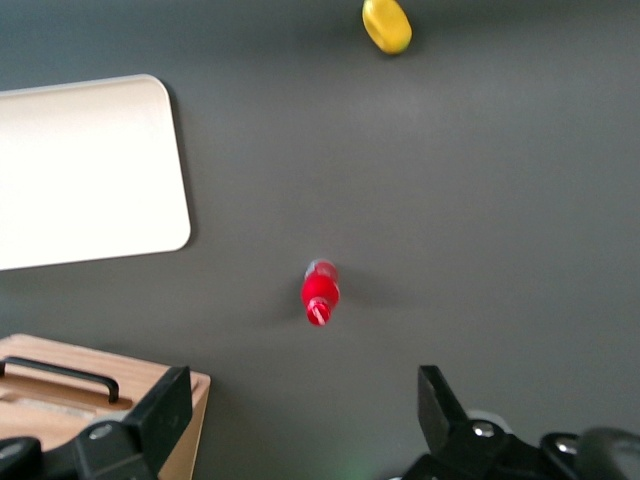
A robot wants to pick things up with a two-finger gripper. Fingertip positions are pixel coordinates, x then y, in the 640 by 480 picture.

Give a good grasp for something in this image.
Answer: [[295, 321], [342, 294]]

